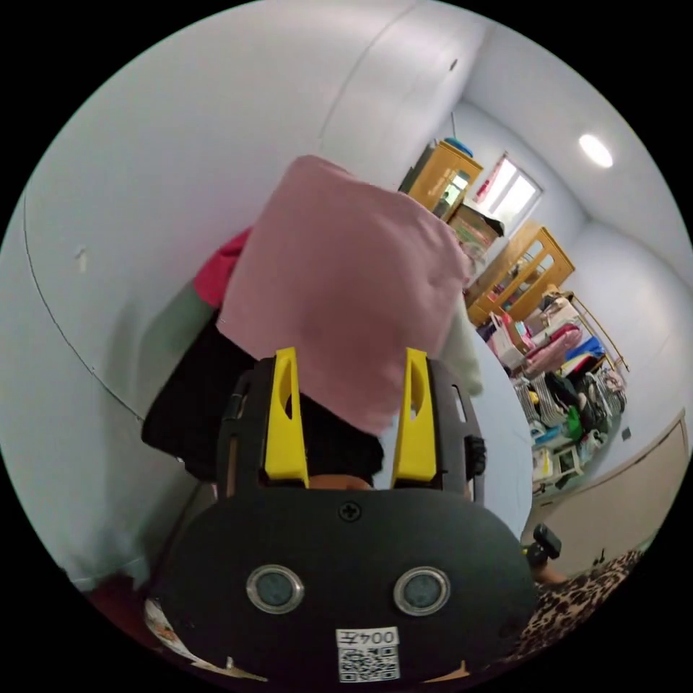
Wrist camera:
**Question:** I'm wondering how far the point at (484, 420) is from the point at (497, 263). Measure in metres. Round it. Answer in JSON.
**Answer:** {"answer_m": 3.0}

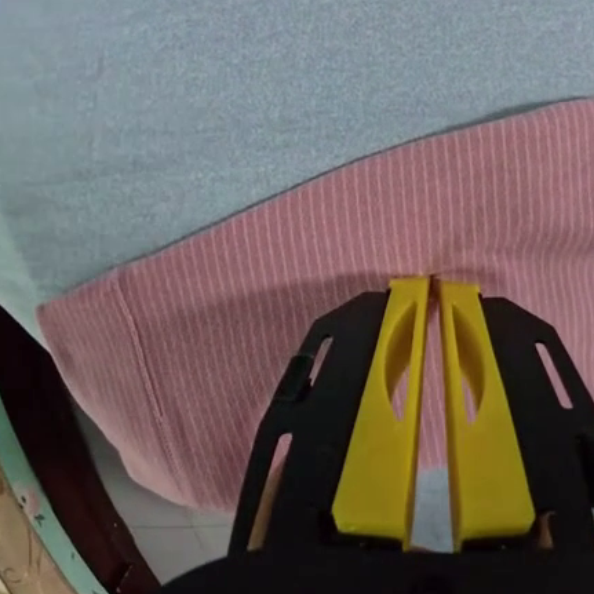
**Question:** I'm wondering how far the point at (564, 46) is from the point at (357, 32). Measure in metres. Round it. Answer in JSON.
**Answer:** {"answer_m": 0.1}

